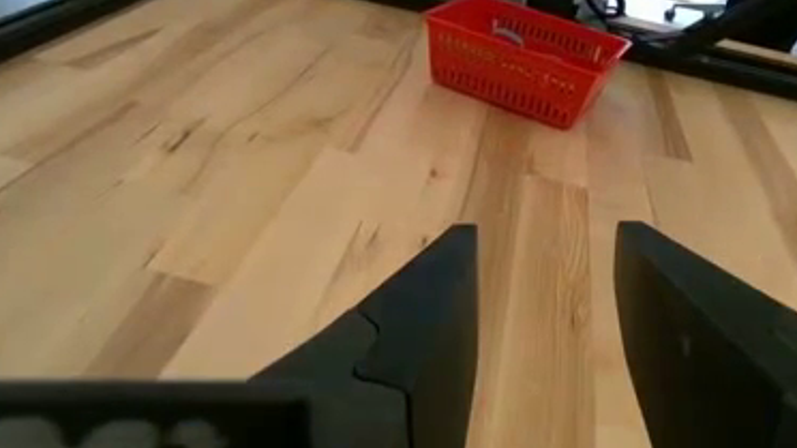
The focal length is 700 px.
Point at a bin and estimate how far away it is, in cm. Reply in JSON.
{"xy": [525, 63], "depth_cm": 53.2}
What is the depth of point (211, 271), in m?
0.327
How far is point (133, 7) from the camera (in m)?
0.590
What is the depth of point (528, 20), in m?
0.629
